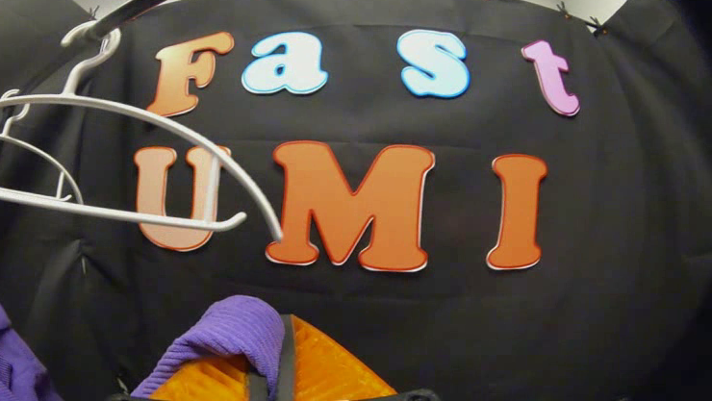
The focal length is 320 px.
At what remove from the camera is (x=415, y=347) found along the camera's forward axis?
2.323ft

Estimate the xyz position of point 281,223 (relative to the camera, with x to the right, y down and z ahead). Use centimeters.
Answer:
(-18.1, 6.5, 73.8)

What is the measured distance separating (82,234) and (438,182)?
1091 mm

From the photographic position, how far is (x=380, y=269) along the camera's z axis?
2.385 feet

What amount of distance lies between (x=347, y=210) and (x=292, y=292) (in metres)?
0.269

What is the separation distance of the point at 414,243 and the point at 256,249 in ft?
1.268

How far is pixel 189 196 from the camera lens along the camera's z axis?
2.418 ft

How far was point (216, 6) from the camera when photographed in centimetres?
79.8

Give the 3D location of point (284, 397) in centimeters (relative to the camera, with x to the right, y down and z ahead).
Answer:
(-1.5, 6.3, 6.9)

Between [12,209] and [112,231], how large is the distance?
1.208 feet

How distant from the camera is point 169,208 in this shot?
28.97 inches

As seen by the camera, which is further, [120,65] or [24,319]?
[120,65]

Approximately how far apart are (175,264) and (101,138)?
516 mm

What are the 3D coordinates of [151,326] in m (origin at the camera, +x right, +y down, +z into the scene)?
(-0.600, 0.470, 0.735)

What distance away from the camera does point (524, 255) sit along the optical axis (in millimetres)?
728

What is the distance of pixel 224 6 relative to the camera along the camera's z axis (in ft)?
2.622

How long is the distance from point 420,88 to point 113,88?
3.336ft

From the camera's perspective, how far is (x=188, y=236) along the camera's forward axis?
73.6 centimetres

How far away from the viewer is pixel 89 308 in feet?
2.294
